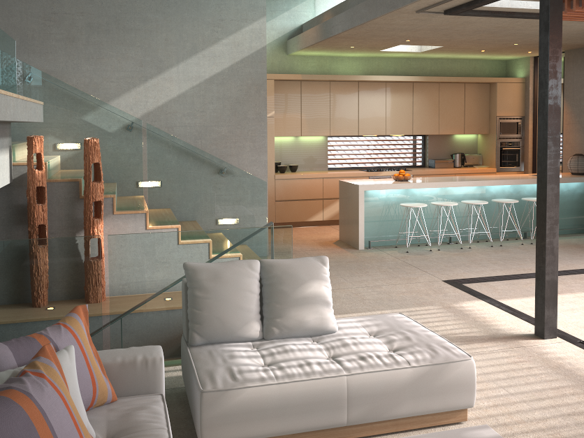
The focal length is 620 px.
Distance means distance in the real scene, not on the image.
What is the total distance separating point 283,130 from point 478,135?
13.2 feet

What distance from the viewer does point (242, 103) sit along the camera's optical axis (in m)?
7.87

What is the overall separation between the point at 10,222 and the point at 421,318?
13.1ft

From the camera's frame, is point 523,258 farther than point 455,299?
Yes

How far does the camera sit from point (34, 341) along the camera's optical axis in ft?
9.05

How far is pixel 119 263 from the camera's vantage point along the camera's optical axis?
437 centimetres

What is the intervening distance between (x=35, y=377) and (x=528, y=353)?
3677mm

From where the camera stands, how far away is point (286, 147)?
35.6 ft

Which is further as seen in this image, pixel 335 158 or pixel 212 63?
pixel 335 158

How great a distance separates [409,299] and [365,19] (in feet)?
10.9

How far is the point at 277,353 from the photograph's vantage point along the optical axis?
3.69 metres

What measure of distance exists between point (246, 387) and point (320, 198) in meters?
7.39

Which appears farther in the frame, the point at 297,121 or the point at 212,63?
the point at 297,121

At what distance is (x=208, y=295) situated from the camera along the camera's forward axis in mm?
3834

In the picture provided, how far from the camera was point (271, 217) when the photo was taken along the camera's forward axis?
10.3 metres

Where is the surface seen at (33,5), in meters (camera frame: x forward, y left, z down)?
(7.04, 3.04, -2.50)

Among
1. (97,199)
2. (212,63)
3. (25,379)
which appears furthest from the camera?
(212,63)

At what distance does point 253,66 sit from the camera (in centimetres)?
784

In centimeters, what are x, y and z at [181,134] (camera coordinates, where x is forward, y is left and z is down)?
(773, 139, -107)

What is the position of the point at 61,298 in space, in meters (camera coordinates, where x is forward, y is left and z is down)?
(4.30, 1.58, 0.54)

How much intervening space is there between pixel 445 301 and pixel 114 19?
5013 mm

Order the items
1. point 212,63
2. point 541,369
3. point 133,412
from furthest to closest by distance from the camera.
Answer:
point 212,63
point 541,369
point 133,412

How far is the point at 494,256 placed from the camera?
812cm
